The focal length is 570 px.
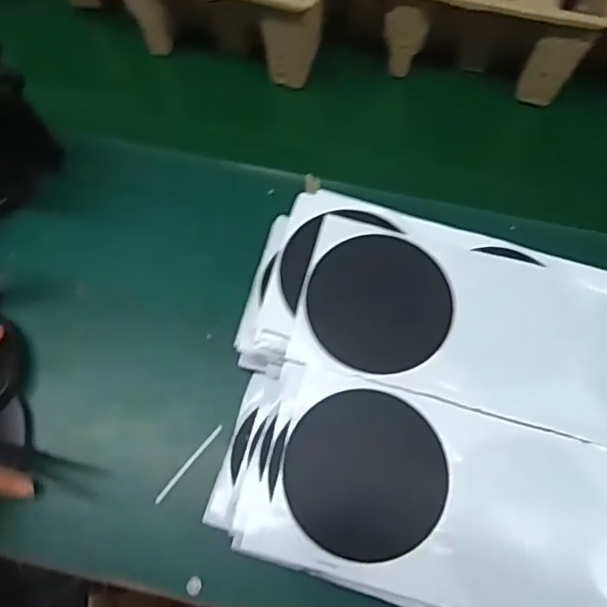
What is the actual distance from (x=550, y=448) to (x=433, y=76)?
14.86 inches

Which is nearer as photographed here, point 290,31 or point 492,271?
point 492,271

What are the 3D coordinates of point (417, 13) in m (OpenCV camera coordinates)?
(0.097, -0.246, 0.485)

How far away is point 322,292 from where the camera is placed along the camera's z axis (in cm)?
37.7

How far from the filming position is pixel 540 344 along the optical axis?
36.3 cm

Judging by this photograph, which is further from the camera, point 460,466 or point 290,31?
point 290,31

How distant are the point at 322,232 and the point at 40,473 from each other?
0.879ft

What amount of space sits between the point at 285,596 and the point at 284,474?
0.382 feet

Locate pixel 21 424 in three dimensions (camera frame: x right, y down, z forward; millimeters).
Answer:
(-210, 90, 426)

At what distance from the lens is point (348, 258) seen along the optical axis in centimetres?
38.5

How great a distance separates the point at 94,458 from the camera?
428mm

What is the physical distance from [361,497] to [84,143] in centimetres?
39.1

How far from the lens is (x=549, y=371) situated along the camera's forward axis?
35.8cm

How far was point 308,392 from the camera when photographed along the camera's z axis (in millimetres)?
350

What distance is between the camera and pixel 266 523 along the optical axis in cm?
32.6

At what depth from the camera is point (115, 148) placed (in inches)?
20.45

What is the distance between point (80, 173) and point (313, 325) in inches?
11.04

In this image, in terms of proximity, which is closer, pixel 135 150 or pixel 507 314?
pixel 507 314

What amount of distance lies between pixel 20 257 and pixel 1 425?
14.1cm

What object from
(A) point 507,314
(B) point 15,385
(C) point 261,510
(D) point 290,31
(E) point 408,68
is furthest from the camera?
(E) point 408,68

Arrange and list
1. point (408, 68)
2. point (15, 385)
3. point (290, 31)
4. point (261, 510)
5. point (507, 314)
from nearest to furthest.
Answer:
point (261, 510) < point (507, 314) < point (15, 385) < point (290, 31) < point (408, 68)

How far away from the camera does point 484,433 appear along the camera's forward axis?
13.55 inches

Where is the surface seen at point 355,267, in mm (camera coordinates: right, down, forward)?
(35, -24, 384)
